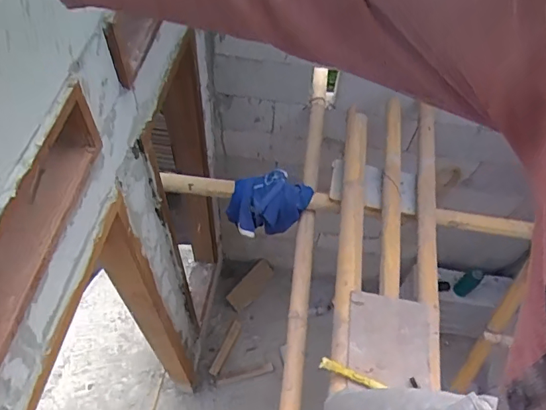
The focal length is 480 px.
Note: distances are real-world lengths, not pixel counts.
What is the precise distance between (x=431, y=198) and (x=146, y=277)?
94.3cm

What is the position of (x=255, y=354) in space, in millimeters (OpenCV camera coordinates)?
(-101, 863, 2743)

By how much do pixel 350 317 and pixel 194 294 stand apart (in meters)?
1.395

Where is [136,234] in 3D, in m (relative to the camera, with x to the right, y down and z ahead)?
(-0.361, 0.078, 1.259)

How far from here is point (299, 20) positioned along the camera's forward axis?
406 millimetres

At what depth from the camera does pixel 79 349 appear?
8.748 ft

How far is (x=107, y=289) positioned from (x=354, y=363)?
1.970 metres

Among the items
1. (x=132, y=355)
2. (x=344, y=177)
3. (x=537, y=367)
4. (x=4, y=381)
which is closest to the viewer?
(x=537, y=367)

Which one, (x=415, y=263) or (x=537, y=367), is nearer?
(x=537, y=367)

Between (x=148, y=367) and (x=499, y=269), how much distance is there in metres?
2.029

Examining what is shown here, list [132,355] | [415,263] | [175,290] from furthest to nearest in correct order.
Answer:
[132,355]
[175,290]
[415,263]

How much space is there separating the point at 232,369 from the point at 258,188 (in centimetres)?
153.1

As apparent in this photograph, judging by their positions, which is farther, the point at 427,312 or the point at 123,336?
the point at 123,336

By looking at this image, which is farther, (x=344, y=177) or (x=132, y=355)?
(x=132, y=355)

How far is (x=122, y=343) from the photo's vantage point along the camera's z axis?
8.979ft

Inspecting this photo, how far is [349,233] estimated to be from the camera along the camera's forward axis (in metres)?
1.431

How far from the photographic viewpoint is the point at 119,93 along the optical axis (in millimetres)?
1015

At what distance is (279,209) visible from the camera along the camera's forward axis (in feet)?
5.151

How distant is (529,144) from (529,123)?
0.014m

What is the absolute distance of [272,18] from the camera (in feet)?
1.560

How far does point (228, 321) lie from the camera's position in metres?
2.752

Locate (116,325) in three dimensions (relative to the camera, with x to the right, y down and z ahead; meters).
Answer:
(-0.914, 0.702, 2.764)

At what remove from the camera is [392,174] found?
161.6 cm
